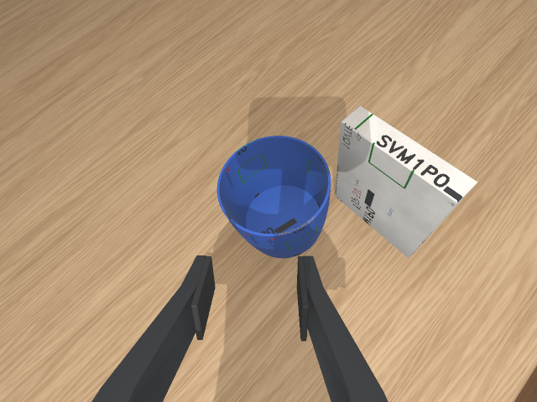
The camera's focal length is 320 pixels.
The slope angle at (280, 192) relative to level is 0°.
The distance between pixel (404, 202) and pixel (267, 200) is 129mm.
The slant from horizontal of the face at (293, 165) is 86°.
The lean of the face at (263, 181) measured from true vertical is 7°.
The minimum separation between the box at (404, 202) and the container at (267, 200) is 12mm.
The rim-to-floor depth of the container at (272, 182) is 68mm.
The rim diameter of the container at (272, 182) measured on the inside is 79mm.
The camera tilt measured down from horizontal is 62°.
